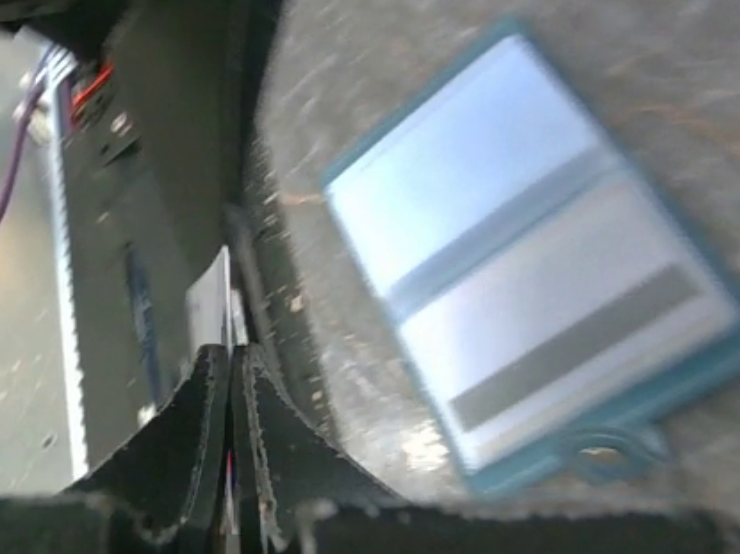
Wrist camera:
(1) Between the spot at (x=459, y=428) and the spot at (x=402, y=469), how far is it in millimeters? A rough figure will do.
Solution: 32 mm
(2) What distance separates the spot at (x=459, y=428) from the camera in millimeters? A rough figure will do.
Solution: 273 mm
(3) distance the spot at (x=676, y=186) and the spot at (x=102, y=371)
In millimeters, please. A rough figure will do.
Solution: 282 mm
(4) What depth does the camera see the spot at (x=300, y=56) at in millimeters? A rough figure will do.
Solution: 381 mm
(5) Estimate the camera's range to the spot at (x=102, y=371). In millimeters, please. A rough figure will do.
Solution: 394 mm
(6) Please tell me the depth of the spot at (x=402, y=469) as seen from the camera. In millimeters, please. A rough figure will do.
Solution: 290 mm
